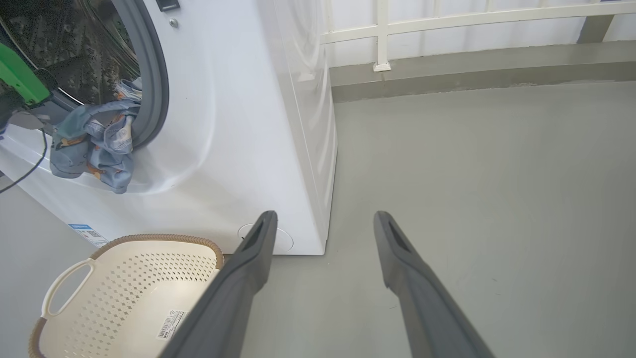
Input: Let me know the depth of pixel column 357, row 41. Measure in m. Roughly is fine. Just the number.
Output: 0.97
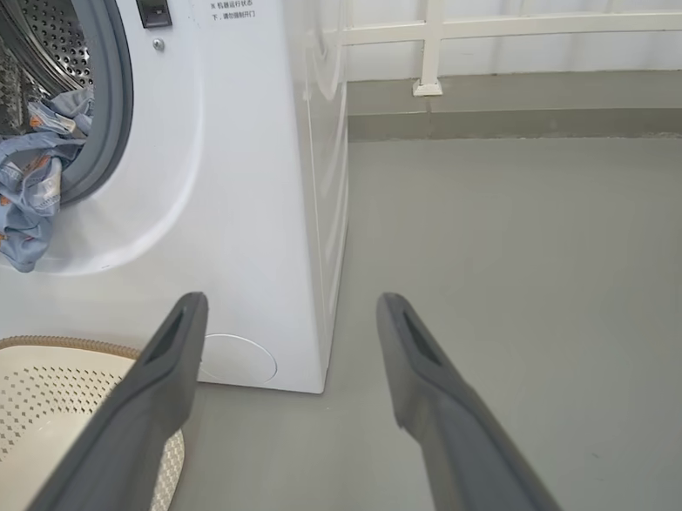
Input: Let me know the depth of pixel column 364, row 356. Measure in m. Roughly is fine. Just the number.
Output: 0.59
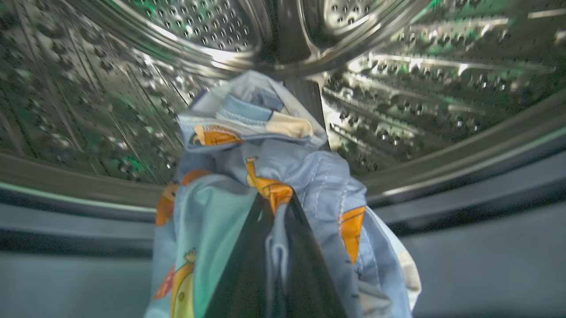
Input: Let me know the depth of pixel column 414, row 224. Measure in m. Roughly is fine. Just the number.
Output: 0.14
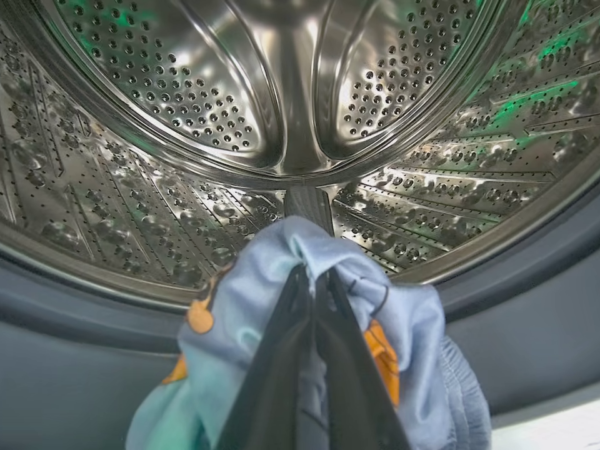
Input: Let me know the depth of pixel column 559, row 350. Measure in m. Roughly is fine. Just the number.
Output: 0.12
